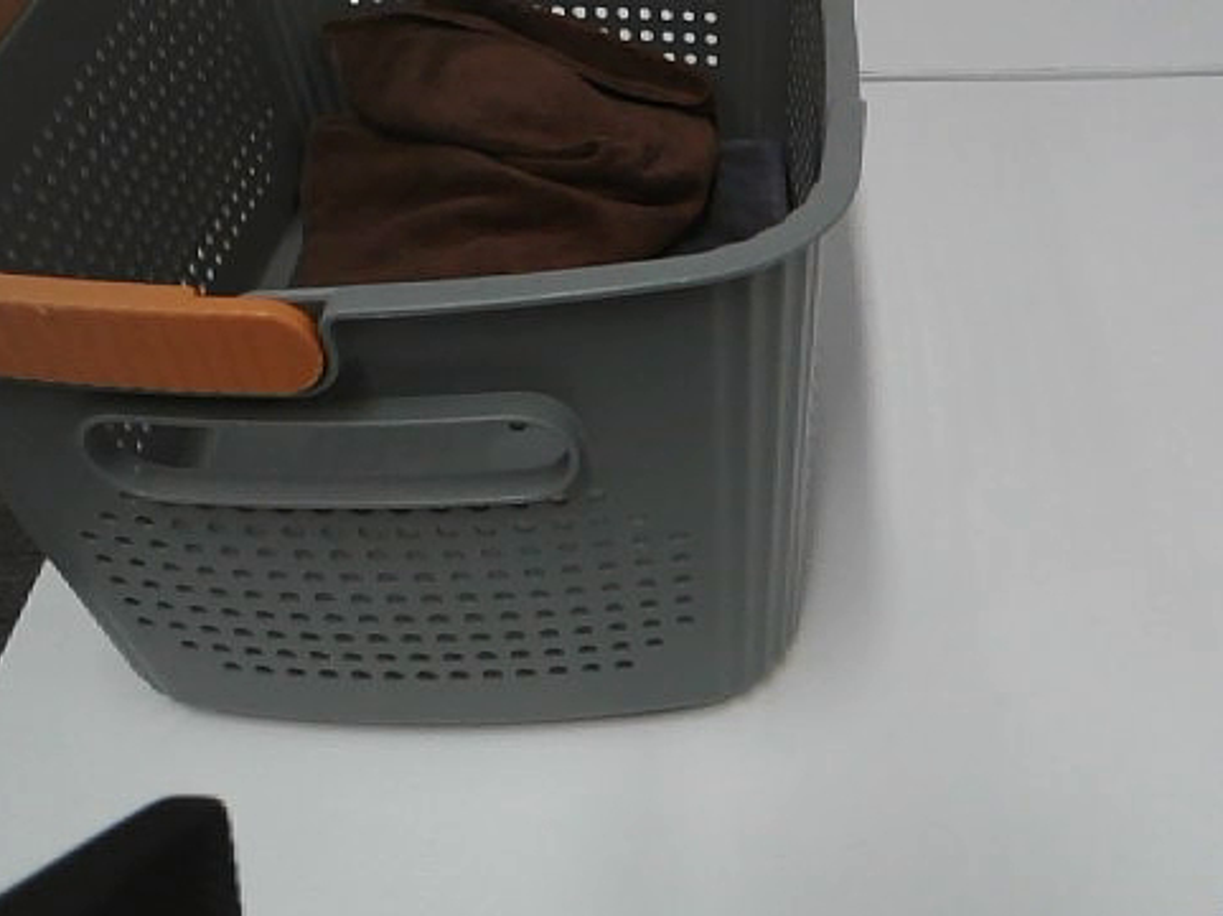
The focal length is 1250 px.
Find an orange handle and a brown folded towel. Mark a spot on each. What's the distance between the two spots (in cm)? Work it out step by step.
Orange handle: at (123, 334), depth ~ 25.9 cm
Brown folded towel: at (504, 153), depth ~ 51.1 cm
Offset across the image ~ 12.1 cm
Depth offset = 51.1 - 25.9 = 25.2 cm
Straight-line distance = sqrt(offset across the image**2 + depth offset**2) = sqrt(12.1**2 + 25.2**2) = 28.0 cm
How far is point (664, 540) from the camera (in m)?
0.330
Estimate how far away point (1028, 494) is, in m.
0.466
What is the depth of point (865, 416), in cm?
49.6
